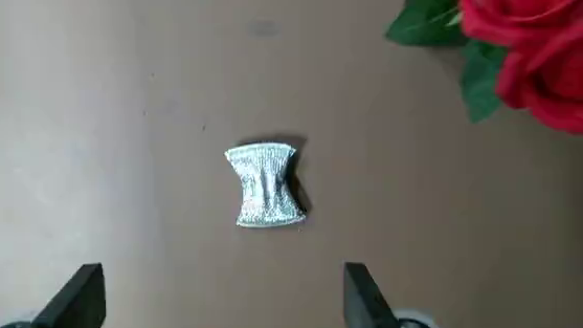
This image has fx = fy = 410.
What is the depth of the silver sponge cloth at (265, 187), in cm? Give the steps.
True size ~ 11.9 cm
Edge pixels: (259, 143), (272, 226)
Apparent size = sqrt((272 - 259)**2 + (226 - 143)**2) = 84 px
Distance from the camera = focal length * true size / apparent size = 410 * 11.9 / 84 = 58.1 cm
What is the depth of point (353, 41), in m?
0.530
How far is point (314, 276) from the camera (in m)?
0.583
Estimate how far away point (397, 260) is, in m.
0.570
